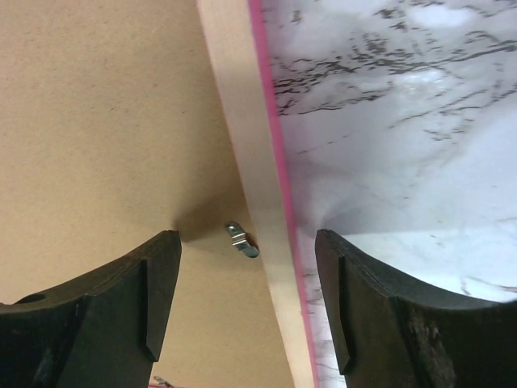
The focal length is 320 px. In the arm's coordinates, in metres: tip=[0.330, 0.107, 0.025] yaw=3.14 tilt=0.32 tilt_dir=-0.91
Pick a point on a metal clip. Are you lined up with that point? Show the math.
Metal clip: at (241, 239)
Spot straight below the gripper: (247, 237)
Error right in the picture ≈ -0.003 m
Error up in the picture ≈ 0.000 m
Picture right, in the arm's axes = (cos(yaw), sin(yaw)) = (cos(3.14), sin(3.14)) = (-1.000, 0.002)
Picture up, in the arm's axes = (-sin(yaw), cos(yaw)) = (-0.002, -1.000)
Move = error right × picture right + error up × picture up = -0.003 × (-1.000, 0.002) + 0.000 × (-0.002, -1.000) = (0.003, 0.000) m
New position = tip + move = (0.330, 0.107) + (0.003, 0.000) = (0.333, 0.107) m
Length of the move = √(0.003² + 0.000²) = 0.003 m
Lined up (within 0.02 m)? 0.003 < 0.02, so yes
